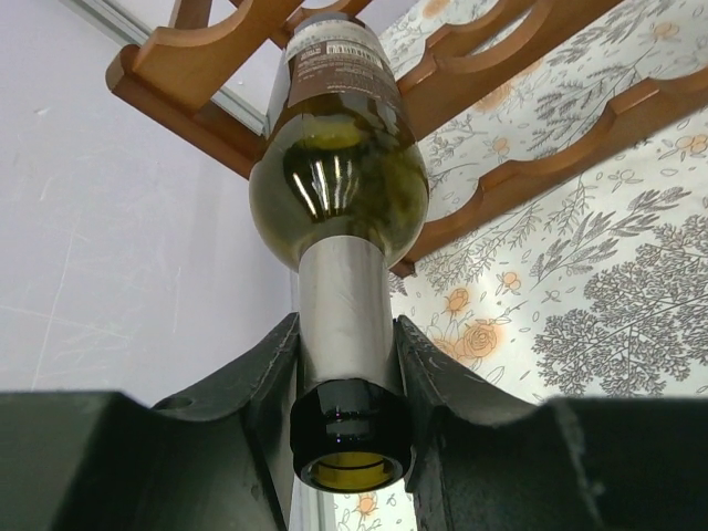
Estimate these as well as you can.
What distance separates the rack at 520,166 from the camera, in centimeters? Depth: 31.7 cm.
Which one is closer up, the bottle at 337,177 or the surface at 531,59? the bottle at 337,177
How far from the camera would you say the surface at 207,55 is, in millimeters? Maybe 219 mm.
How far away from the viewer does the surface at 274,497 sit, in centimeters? The depth is 9.2 cm.
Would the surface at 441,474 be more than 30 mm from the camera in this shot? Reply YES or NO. YES
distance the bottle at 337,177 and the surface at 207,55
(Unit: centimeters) My estimate is 13.0 cm.
